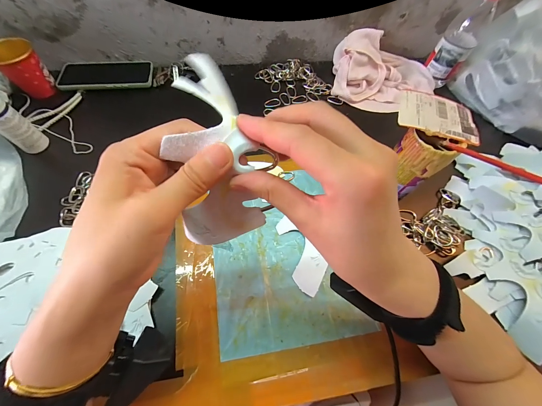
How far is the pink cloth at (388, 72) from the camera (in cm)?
48.3
